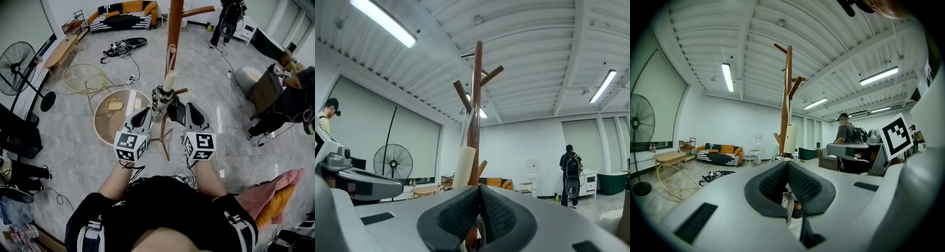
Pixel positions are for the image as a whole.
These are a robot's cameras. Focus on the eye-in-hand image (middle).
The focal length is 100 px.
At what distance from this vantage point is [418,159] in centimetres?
393.5

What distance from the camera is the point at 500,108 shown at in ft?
14.330

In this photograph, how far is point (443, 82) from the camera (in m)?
3.070

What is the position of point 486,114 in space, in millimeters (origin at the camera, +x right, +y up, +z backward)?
(511, 457, -3766)

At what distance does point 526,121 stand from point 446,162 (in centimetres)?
475.5

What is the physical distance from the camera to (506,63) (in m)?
2.336

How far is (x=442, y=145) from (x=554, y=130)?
5.605m

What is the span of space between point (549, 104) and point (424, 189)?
6130 mm

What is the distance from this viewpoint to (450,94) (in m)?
3.627

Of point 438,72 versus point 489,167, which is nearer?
point 438,72

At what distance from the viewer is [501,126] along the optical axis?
5272 mm

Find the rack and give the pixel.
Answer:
[476, 92]

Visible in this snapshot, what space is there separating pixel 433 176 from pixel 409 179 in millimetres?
1267

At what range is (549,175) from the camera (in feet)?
10.457

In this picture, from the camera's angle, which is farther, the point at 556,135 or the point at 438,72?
the point at 556,135

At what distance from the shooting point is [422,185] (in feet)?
12.129

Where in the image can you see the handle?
[464,164]

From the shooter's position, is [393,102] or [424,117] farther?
[424,117]

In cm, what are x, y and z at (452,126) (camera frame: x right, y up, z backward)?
(-116.6, 0.7, -572.9)
